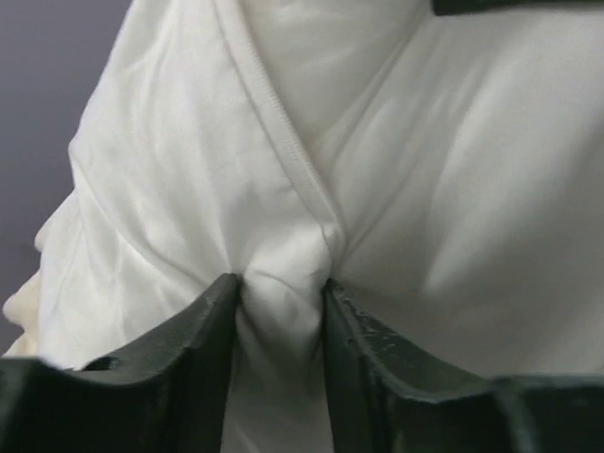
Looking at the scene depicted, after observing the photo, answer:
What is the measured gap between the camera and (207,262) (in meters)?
0.14

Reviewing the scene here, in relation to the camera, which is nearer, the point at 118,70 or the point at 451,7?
the point at 451,7

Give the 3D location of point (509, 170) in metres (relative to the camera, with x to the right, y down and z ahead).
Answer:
(0.070, -0.019, 0.148)

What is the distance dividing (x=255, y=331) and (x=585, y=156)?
12.3cm

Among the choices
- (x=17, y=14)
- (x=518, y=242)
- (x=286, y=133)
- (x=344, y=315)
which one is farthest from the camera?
(x=17, y=14)

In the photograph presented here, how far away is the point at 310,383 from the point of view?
5.48 inches

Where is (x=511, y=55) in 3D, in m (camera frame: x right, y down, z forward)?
(0.066, -0.054, 0.138)

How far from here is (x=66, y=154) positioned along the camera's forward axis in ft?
2.05

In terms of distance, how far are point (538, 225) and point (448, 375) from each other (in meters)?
0.10

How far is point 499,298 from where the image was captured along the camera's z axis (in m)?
0.16

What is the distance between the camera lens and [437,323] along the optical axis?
15.3cm

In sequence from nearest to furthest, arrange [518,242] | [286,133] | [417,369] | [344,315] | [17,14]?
[417,369] < [344,315] < [286,133] < [518,242] < [17,14]

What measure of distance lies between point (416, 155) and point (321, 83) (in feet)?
0.13

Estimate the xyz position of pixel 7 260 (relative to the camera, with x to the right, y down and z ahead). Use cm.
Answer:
(-43.5, 4.9, 60.8)

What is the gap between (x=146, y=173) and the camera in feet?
0.49

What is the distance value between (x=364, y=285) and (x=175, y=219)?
2.71 inches

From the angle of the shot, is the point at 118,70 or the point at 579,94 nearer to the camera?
the point at 579,94

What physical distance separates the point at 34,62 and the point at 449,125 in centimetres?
58.3

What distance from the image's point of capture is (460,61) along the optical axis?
0.14 m

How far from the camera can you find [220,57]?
0.13 m

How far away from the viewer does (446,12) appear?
0.452 ft

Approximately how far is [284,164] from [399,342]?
6.5cm
